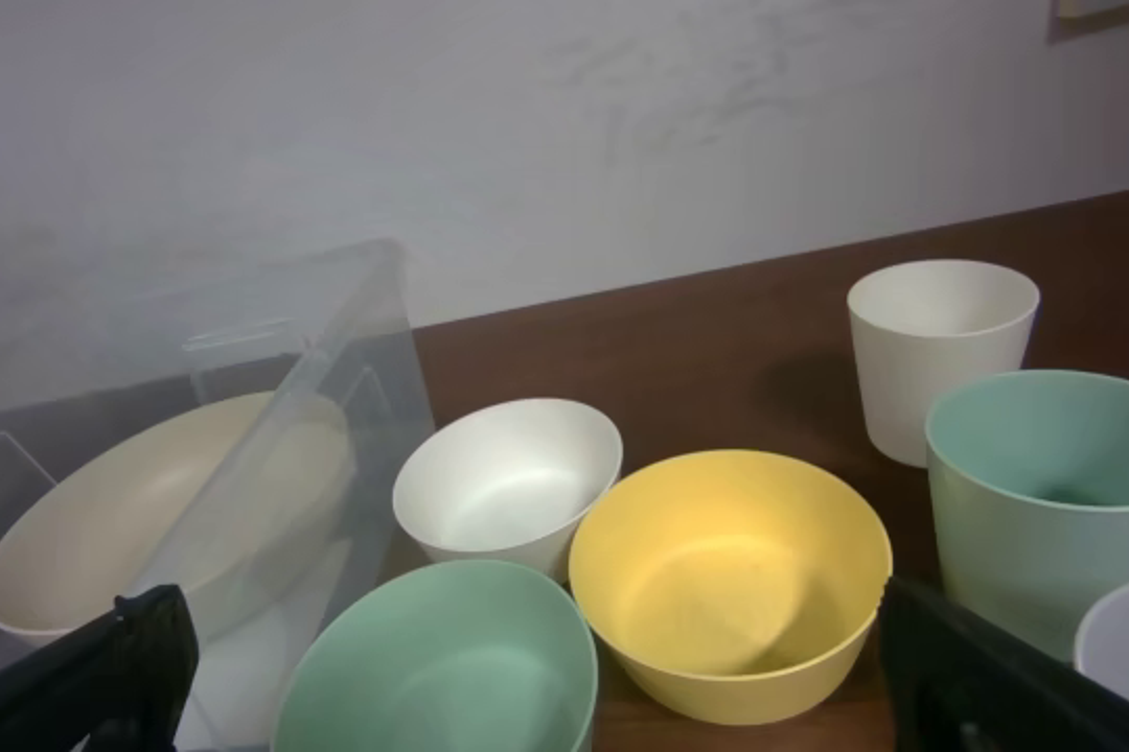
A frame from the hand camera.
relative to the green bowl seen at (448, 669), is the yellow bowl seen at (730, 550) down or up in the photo up
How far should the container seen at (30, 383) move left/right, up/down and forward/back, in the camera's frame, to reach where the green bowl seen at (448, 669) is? right: 29.6 cm; down: 12.3 cm; back: 15.3 cm
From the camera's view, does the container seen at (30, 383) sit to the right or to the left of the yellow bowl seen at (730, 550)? left
